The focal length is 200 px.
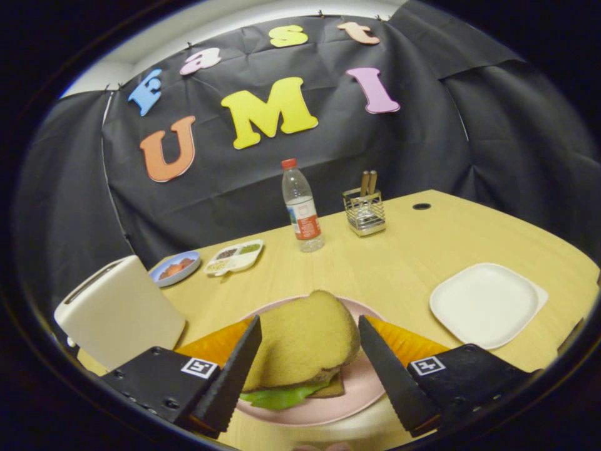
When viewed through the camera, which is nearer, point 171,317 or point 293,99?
point 171,317

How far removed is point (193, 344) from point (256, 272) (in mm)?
347

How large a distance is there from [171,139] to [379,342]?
3.302 ft

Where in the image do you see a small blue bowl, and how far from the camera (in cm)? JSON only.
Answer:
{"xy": [175, 268], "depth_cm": 52.3}

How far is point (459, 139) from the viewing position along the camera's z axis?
62.3 cm

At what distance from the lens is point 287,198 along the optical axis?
0.426 m

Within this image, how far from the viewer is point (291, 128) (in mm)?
703

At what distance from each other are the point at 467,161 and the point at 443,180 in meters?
0.193

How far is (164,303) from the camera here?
0.236 metres

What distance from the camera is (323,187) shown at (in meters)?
0.770

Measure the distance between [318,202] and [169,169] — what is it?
67.7 cm

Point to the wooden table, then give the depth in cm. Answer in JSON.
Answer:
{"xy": [397, 269], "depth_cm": 28.9}

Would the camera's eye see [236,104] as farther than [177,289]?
Yes

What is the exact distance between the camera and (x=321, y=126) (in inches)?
27.59

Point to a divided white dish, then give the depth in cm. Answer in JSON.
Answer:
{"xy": [233, 257], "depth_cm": 52.3}

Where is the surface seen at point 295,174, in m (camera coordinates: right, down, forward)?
(-0.012, -0.123, 0.414)

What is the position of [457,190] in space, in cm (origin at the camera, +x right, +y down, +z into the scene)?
(72.6, -19.3, 71.7)

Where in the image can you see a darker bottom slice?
(331, 389)

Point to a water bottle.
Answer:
(302, 207)

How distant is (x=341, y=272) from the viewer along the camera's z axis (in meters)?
0.337

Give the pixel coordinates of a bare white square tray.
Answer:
[485, 304]

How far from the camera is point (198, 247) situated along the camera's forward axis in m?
0.818
